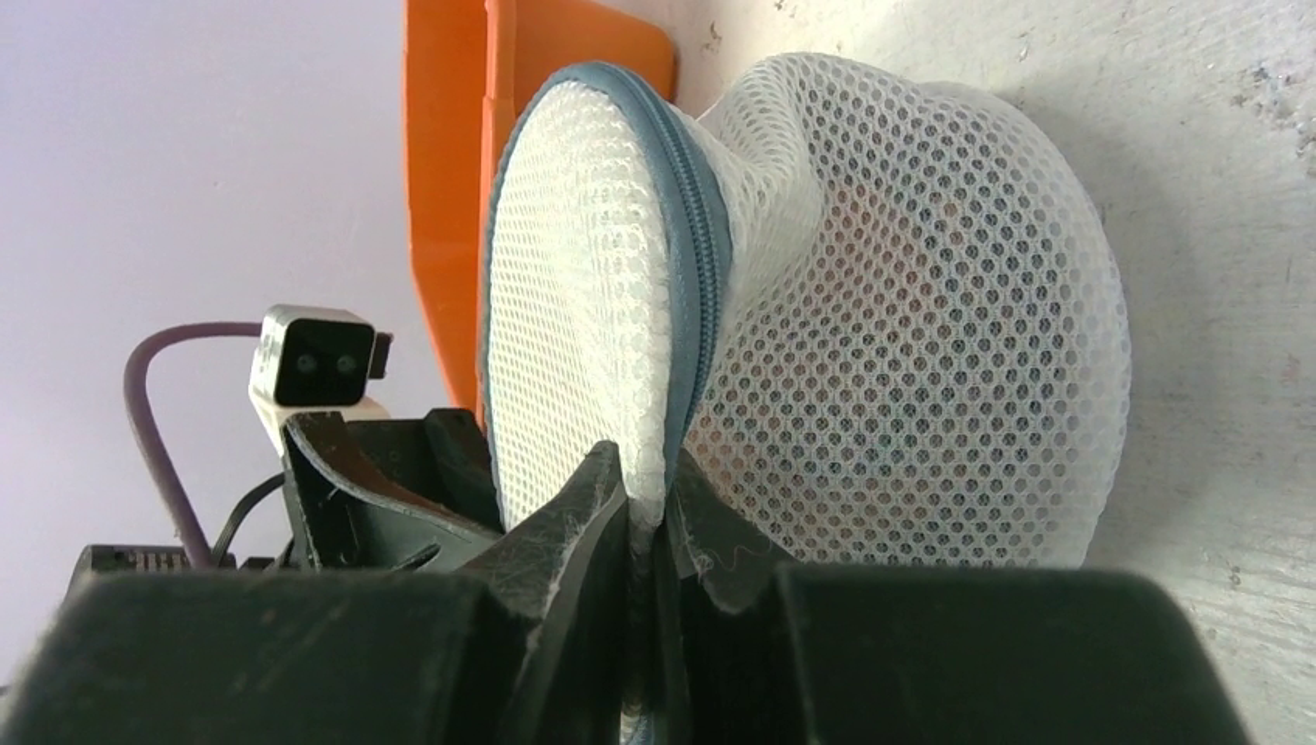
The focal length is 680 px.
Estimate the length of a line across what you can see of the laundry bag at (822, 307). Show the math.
Physical size ≈ 17.7 cm
Opposite edges: (482, 294), (1126, 320)
Size in the image = √((1126 − 482)² + (320 − 294)²) = 645 px
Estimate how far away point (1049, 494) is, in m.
0.16
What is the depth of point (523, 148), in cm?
18.3
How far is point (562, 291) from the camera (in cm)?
17.3
